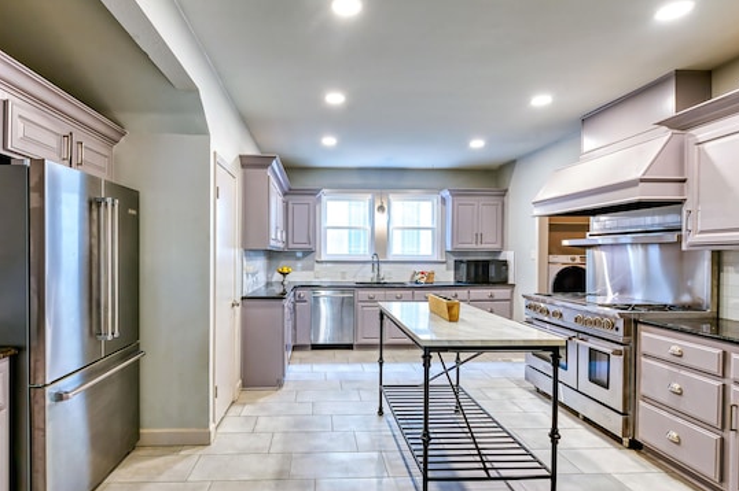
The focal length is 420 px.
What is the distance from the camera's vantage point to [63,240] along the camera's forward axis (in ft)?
6.44

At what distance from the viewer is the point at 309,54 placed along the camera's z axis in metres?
2.76

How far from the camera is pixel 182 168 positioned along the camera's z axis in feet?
9.25

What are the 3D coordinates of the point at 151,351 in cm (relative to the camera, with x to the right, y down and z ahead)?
(-148, 72, 278)

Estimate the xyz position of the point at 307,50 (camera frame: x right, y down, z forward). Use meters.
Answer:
(-0.40, -1.24, 2.71)

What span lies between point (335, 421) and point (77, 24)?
3.04 metres

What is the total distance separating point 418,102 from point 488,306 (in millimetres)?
3366

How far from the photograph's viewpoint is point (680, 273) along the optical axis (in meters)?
3.23

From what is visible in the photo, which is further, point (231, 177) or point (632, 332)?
point (231, 177)

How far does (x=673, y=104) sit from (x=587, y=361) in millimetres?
1935

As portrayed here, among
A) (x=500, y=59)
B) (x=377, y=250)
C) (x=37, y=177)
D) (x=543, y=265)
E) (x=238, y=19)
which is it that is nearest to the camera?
(x=37, y=177)

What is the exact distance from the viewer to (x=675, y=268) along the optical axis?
3.27 meters

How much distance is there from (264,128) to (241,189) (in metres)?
0.80

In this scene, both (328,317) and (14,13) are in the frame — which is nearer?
(14,13)

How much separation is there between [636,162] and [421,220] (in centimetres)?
378

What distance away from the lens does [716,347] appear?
2331 mm

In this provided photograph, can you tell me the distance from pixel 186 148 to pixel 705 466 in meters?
3.61

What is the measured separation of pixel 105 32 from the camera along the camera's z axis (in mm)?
2250

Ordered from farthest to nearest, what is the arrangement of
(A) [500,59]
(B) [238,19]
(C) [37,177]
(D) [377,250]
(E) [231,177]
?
(D) [377,250] → (E) [231,177] → (A) [500,59] → (B) [238,19] → (C) [37,177]

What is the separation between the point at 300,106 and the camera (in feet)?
12.3

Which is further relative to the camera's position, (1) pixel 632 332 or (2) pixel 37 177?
(1) pixel 632 332

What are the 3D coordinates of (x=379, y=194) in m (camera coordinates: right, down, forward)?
(0.15, -0.78, 6.54)

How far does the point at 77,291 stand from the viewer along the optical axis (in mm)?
2056
